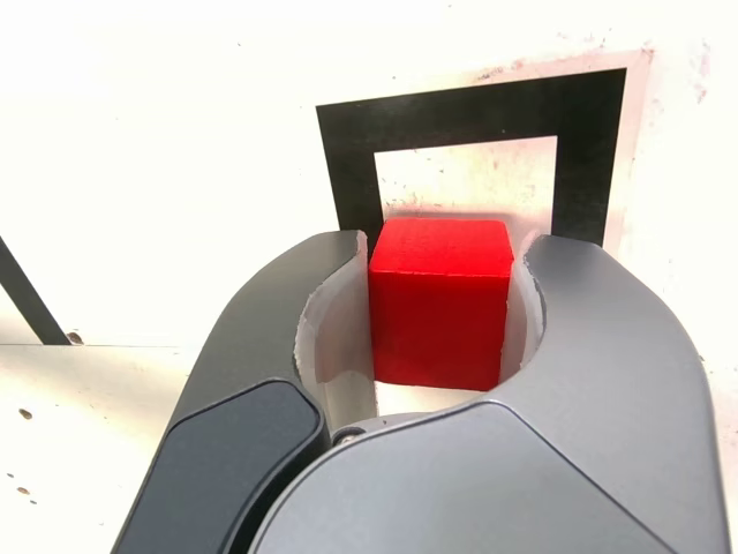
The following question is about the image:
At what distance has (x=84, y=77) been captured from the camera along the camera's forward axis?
0.165 metres

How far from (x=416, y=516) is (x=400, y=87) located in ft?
0.431

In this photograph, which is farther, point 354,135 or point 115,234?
point 115,234

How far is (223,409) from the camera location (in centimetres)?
7.1

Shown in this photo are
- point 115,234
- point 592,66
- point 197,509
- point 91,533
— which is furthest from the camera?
point 91,533

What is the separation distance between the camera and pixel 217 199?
18.2cm

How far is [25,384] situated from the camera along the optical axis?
0.280m

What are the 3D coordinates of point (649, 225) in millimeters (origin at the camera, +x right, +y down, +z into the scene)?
(100, -18, 157)

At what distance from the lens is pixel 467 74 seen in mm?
141

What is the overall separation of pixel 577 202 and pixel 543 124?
3.1 centimetres

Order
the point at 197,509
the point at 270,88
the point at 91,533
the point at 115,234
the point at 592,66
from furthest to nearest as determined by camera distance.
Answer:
the point at 91,533 → the point at 115,234 → the point at 270,88 → the point at 592,66 → the point at 197,509

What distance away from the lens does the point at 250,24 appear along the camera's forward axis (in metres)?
0.145

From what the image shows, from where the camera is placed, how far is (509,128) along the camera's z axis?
0.148m

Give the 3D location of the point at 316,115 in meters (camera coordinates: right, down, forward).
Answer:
(-0.017, -0.056, 0.157)

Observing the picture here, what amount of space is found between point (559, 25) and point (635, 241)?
0.079 meters

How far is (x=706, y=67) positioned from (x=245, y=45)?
0.141 metres

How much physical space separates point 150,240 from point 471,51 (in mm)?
153

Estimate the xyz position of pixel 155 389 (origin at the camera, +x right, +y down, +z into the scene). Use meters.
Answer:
(-0.121, 0.065, 0.258)

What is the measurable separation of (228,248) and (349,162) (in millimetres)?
68

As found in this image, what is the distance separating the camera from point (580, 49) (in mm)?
132

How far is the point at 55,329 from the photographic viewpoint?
24.6cm

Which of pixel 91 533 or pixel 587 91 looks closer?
pixel 587 91
